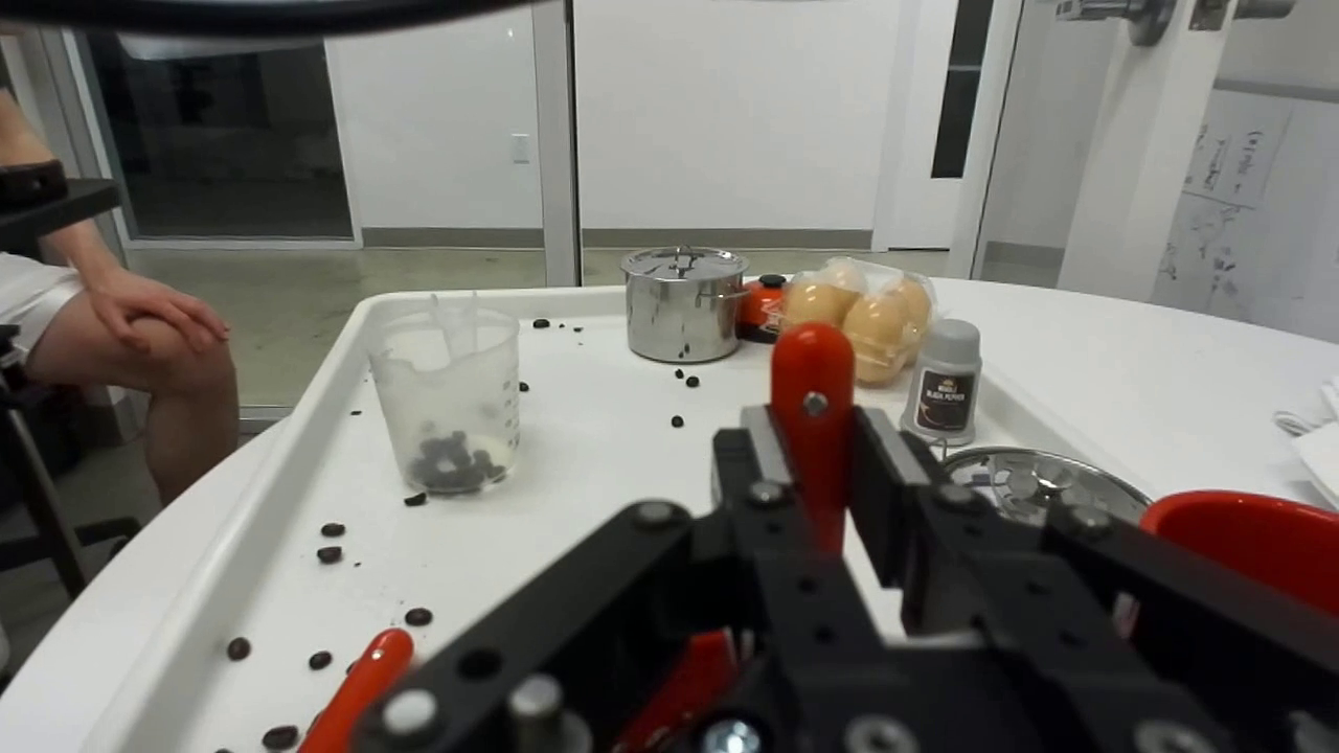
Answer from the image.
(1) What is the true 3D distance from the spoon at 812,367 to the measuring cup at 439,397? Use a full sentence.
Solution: Between the spoon at 812,367 and the measuring cup at 439,397, the distance is 0.262 meters.
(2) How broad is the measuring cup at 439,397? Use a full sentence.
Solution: The width of the measuring cup at 439,397 is 0.071 meters.
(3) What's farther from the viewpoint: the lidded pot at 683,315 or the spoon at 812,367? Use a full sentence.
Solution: Comparing the lidded pot at 683,315 with the spoon at 812,367, the object at greater depth is the lidded pot.
